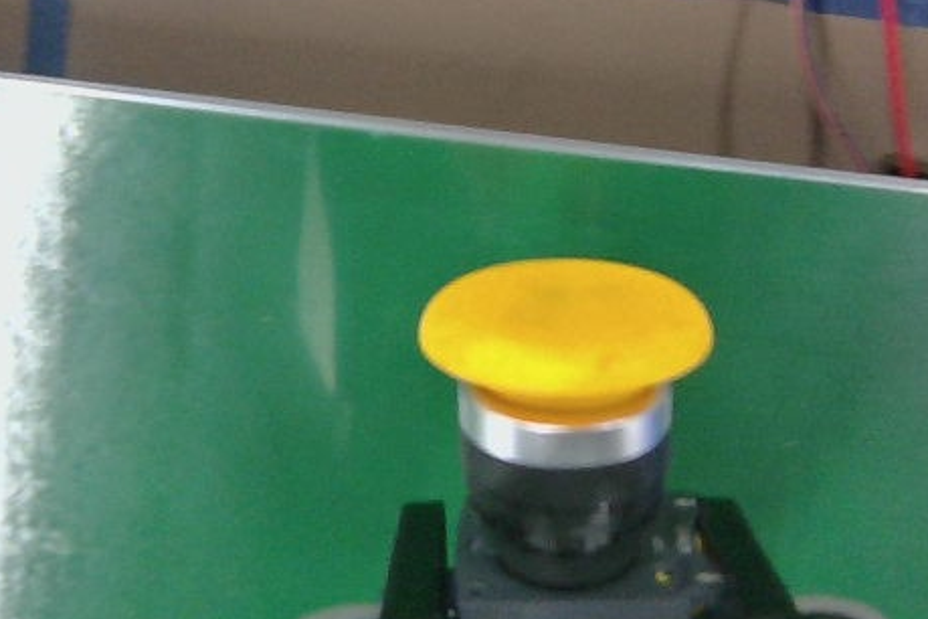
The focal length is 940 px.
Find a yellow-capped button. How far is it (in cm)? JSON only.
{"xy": [559, 338], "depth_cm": 13.5}
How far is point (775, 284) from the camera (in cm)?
17.2
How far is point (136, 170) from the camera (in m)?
0.164
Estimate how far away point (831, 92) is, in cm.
23.6
